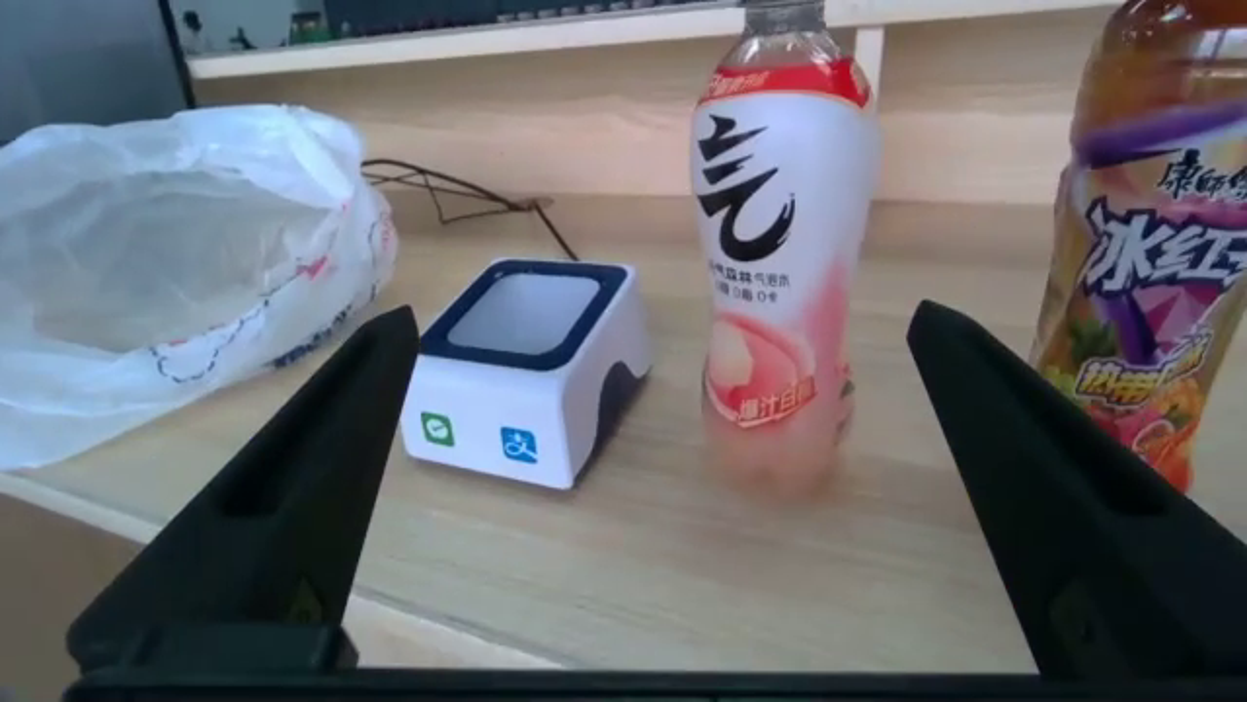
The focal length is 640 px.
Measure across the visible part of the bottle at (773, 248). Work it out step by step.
Real span ≈ 5.4 cm
Edge pixels: (704, 248), (858, 248)
Span in pixels = 858 − 704 = 154 px
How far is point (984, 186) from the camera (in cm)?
52.4
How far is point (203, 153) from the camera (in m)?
0.53
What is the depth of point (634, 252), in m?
0.54
